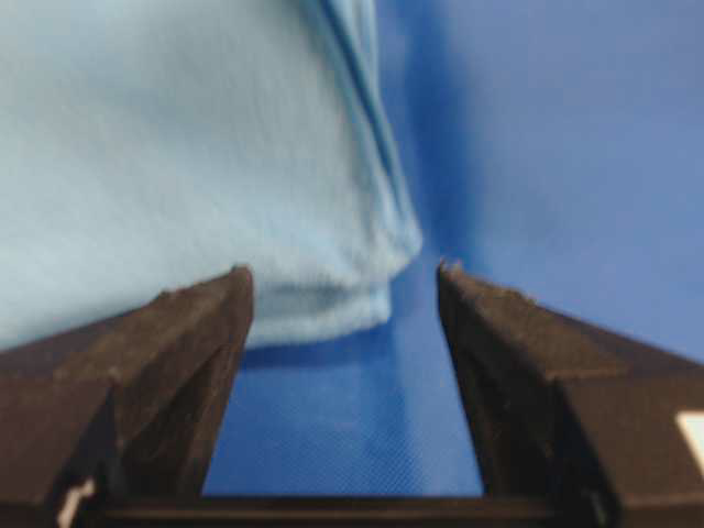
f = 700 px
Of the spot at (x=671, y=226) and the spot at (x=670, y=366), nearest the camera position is the spot at (x=670, y=366).
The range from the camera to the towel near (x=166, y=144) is 23.1 centimetres.
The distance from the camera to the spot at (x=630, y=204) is 23.1 centimetres.
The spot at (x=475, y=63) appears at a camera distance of 24.8 centimetres.
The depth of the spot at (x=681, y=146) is 23.6 centimetres.
